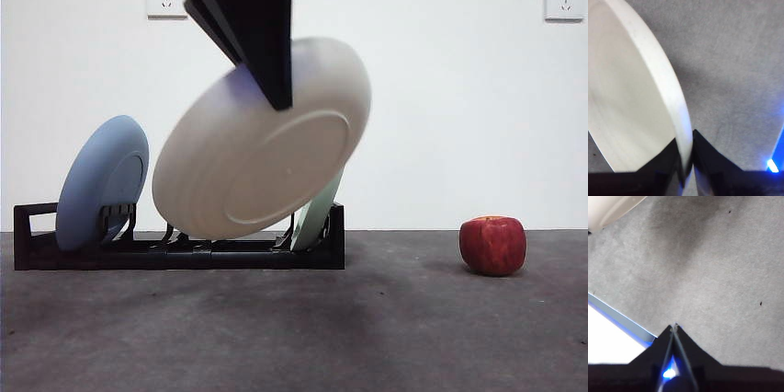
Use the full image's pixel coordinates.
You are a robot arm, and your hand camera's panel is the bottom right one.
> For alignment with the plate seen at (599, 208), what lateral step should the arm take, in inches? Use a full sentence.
The left/right displacement of the plate seen at (599, 208) relative to the tool tip is 3.1in to the left.
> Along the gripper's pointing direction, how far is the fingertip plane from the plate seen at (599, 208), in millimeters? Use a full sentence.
The approach-axis offset between the TCP and the plate seen at (599, 208) is 97mm.
